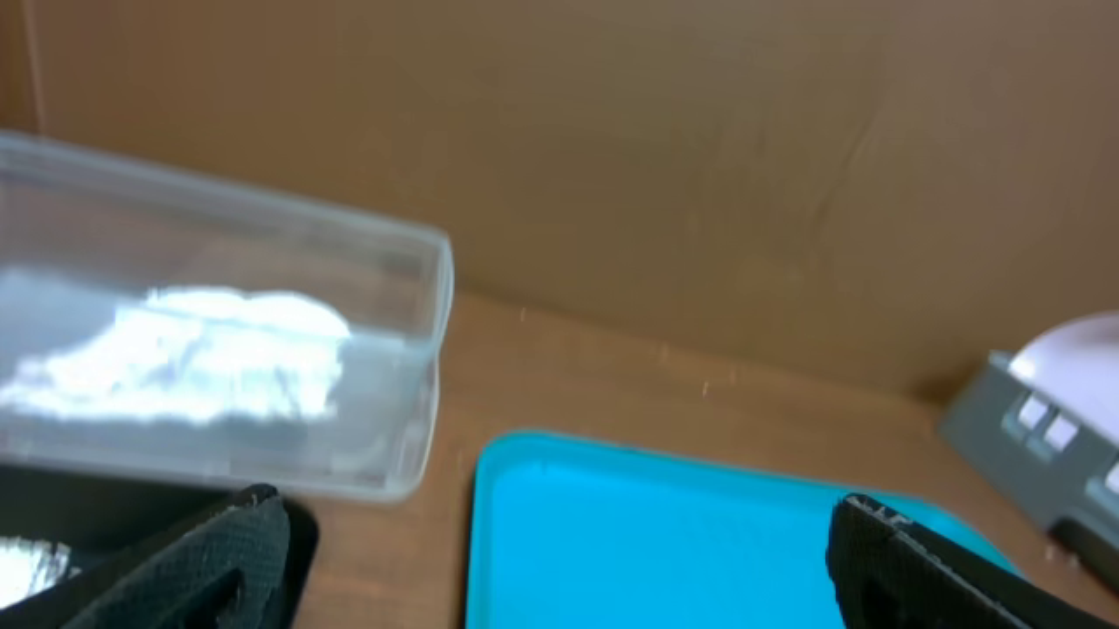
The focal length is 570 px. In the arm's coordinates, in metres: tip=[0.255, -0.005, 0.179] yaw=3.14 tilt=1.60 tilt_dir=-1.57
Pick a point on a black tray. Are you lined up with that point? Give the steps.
Black tray: at (88, 512)
Where the gripper would land if it went straight down: below the picture
Error right in the picture ≈ -0.167 m
Error up in the picture ≈ 0.120 m
Picture right, in the arm's axes = (cos(yaw), sin(yaw)) = (cos(3.14), sin(3.14)) = (-1.000, 0.002)
Picture up, in the arm's axes = (-sin(yaw), cos(yaw)) = (-0.002, -1.000)
Move = error right × picture right + error up × picture up = -0.167 × (-1.000, 0.002) + 0.120 × (-0.002, -1.000) = (0.167, -0.120) m
Target = tip + move = (0.255, -0.005) + (0.167, -0.120) = (0.422, -0.125) m
Distance to move = √(0.167² + (-0.120)²) = 0.206 m
Lined up (within 0.02 m)? 0.206 ≥ 0.02, so no
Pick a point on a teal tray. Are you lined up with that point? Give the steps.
Teal tray: at (626, 539)
Where the gripper would land if it went straight down: below the picture
Error right in the picture ≈ 0.101 m
Error up in the picture ≈ 0.195 m
Picture right, in the arm's axes = (cos(yaw), sin(yaw)) = (cos(3.14), sin(3.14)) = (-1.000, 0.002)
Picture up, in the arm's axes = (-sin(yaw), cos(yaw)) = (-0.002, -1.000)
Move = error right × picture right + error up × picture up = 0.101 × (-1.000, 0.002) + 0.195 × (-0.002, -1.000) = (-0.101, -0.195) m
Target = tip + move = (0.255, -0.005) + (-0.101, -0.195) = (0.154, -0.200) m
Distance to move = √((-0.101)² + (-0.195)²) = 0.220 m
Lined up (within 0.02 m)? 0.220 ≥ 0.02, so no
